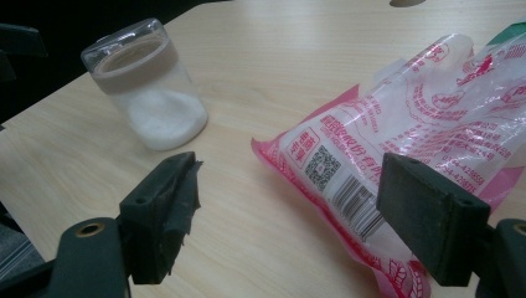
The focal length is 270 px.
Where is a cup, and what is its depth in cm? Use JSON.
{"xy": [124, 81], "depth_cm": 22.9}
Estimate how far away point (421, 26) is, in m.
0.335
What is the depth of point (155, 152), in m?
0.294
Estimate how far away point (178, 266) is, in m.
0.188
